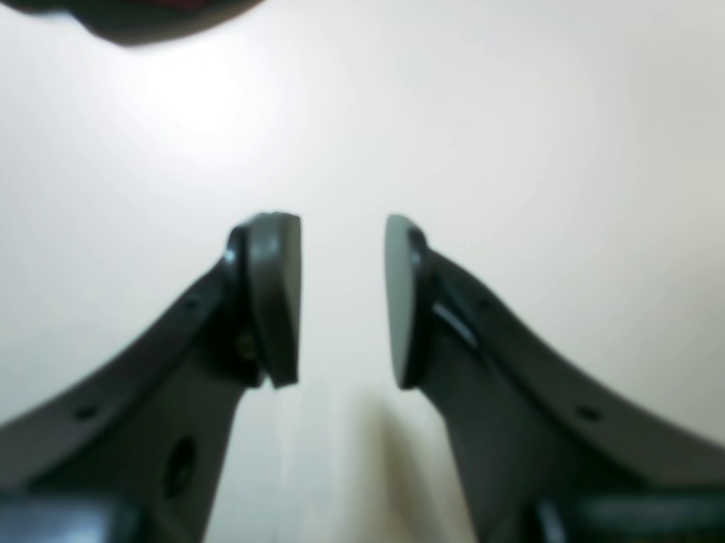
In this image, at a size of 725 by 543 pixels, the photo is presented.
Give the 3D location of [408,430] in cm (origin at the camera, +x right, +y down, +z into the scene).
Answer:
(1.9, 6.7, 17.7)

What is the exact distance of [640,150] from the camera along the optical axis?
206mm

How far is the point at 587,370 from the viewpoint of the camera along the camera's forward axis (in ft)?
0.62

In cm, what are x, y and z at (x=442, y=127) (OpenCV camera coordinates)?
(3.7, -6.7, 19.6)

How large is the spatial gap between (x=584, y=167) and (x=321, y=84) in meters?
0.13

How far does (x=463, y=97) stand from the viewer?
19.9 centimetres

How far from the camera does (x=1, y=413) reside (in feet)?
0.52

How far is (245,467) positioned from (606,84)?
0.798ft

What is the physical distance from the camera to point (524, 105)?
202 mm

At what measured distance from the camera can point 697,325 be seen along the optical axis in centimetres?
19.8

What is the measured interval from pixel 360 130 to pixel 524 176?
7.9cm

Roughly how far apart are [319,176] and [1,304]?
145mm

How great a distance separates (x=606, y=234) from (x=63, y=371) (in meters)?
0.25

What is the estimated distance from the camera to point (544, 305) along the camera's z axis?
0.19m

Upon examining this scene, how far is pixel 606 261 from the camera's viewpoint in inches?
7.75

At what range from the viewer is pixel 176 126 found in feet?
0.59

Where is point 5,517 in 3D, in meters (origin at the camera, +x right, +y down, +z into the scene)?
(-0.034, 0.024, 0.037)

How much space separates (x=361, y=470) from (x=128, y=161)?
0.549 feet
